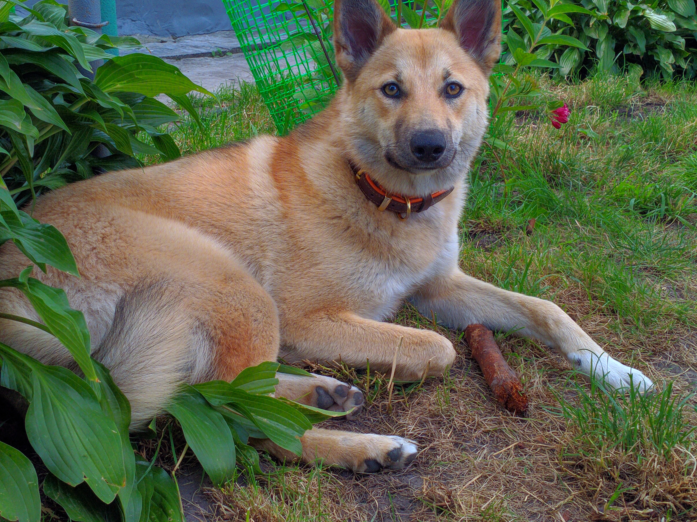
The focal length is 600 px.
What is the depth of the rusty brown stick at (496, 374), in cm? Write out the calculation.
Endpoints: (471, 324), (520, 413)
Physical size: about 36.6 cm
Size in pixels = sqrt((520 - 471)^2 + (413 - 324)^2) = 102 px
Depth = focal length * physical size / size in pixels = 600 * 36.6 / 102 = 215.3 cm
